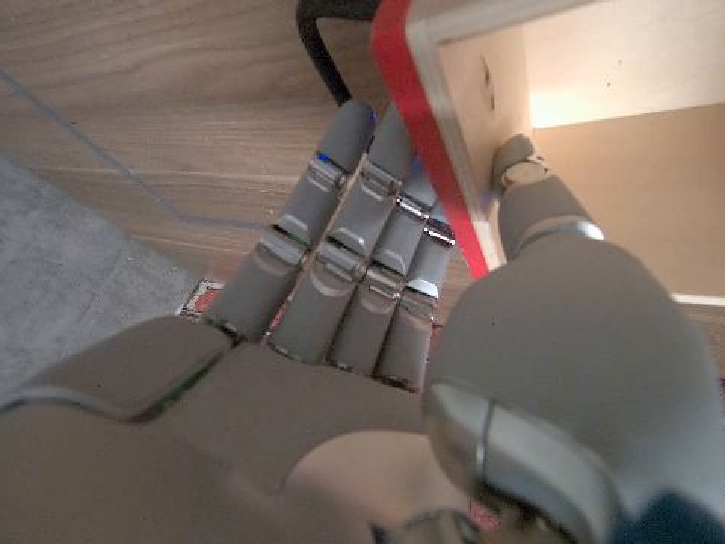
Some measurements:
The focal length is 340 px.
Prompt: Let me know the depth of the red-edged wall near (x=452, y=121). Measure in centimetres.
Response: around 8.3 centimetres

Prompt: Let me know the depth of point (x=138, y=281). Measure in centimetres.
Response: around 69.3 centimetres

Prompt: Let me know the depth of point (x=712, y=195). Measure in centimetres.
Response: around 12.5 centimetres

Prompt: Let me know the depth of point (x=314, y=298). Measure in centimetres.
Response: around 10.2 centimetres

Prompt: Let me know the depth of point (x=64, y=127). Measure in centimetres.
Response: around 38.4 centimetres

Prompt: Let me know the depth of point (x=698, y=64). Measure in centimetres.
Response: around 12.7 centimetres

